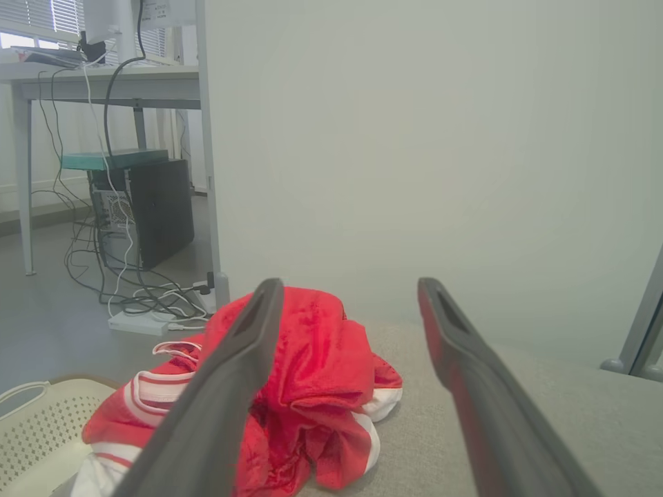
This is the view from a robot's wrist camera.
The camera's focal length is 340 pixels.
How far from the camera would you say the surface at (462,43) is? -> 58.0 cm
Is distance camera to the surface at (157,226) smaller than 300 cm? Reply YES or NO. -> YES
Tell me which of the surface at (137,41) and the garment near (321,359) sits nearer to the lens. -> the garment near (321,359)
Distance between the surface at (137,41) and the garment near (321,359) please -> 107.1 cm
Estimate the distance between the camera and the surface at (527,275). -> 63.2 cm
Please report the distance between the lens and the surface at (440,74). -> 60.6 cm
